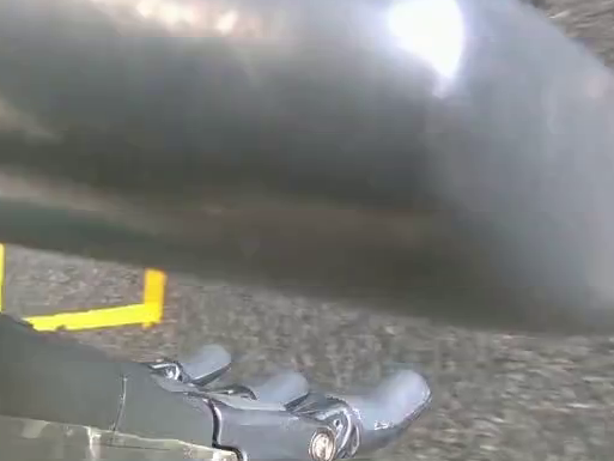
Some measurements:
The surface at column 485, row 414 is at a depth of 30.1 cm.
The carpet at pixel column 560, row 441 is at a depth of 27.5 cm.
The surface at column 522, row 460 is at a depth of 28.6 cm.
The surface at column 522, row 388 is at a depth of 28.9 cm.
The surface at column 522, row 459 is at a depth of 28.6 cm.
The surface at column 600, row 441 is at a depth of 26.3 cm.
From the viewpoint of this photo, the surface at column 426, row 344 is 32.5 cm away.
